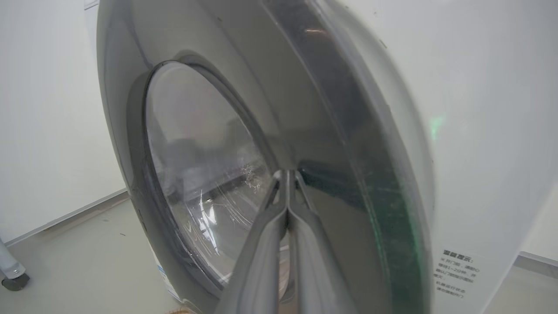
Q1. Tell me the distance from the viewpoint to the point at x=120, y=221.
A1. Around 85cm.

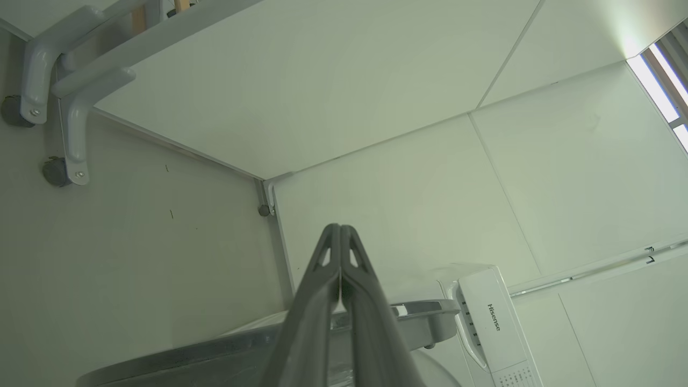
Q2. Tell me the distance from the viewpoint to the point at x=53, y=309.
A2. Around 47cm.

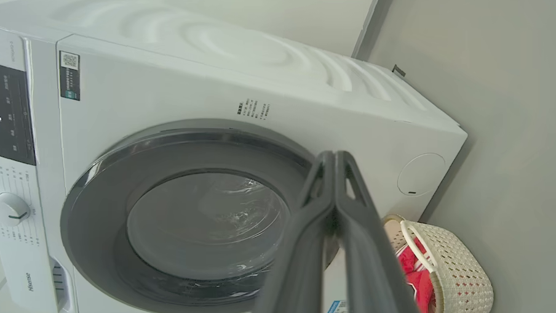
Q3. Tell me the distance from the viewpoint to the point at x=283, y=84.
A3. Around 35cm.

